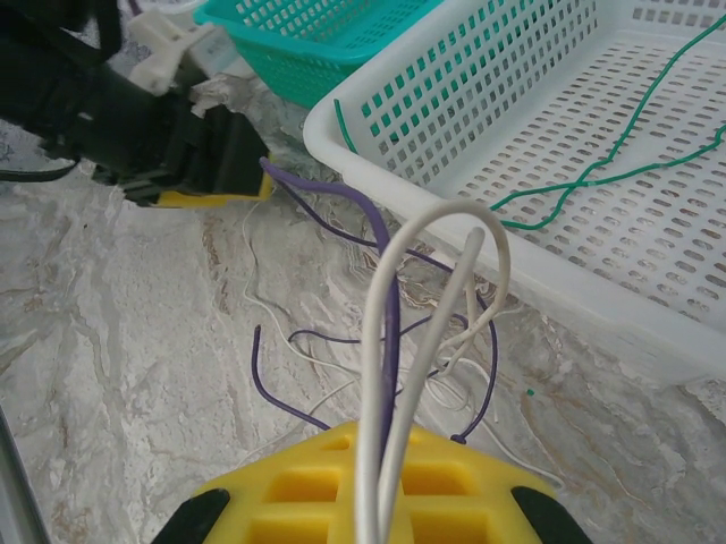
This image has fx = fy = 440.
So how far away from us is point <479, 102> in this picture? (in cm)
About 32.7 cm from the camera.
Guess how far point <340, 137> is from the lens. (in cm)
Point <340, 137> sits about 25.8 cm away.
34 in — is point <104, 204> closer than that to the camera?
yes
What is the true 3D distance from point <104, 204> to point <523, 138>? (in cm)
Straight line: 41.7 cm.
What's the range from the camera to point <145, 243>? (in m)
It's about 0.405 m away.
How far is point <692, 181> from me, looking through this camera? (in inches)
Close to 10.9 in.
